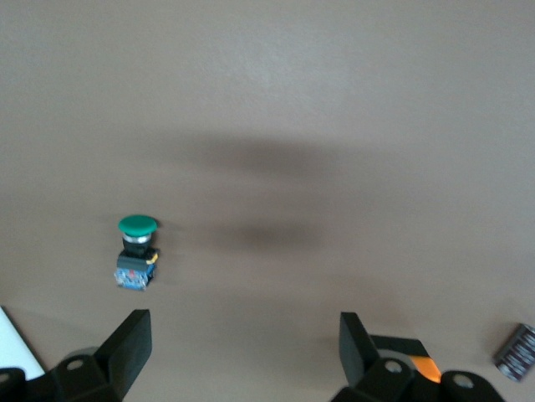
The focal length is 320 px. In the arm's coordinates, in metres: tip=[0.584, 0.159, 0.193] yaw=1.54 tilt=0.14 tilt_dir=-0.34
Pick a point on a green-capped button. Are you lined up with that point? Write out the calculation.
Green-capped button: pixel (135, 225)
Going straight down, the gripper lands at: (265, 212)
Gap right in the picture ≈ -0.137 m
Gap up in the picture ≈ -0.008 m
Picture right, in the arm's axes = (cos(yaw), sin(yaw)) = (cos(1.54), sin(1.54)) = (0.031, 1.000)
Picture up, in the arm's axes = (-sin(yaw), cos(yaw)) = (-1.000, 0.031)
Move = gap right × picture right + gap up × picture up = -0.137 × (0.031, 1.000) + (-0.008) × (-1.000, 0.031) = (0.004, -0.137) m
Target = tip + move = (0.584, 0.159) + (0.004, -0.137) = (0.588, 0.022) m
Length of the move = √(0.004² + (-0.137)²) = 0.137 m
Lined up (within 0.02 m)? 0.137 ≥ 0.02, so no
